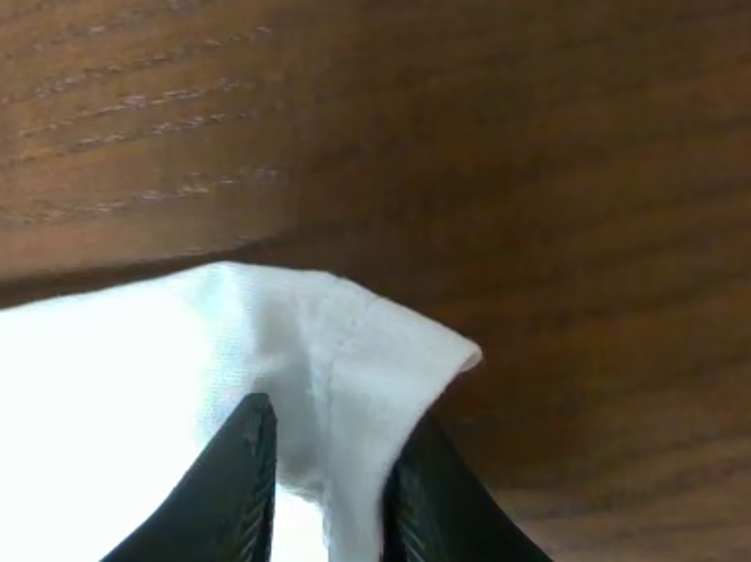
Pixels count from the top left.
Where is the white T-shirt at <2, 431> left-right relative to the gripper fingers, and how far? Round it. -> Left by 6 cm.
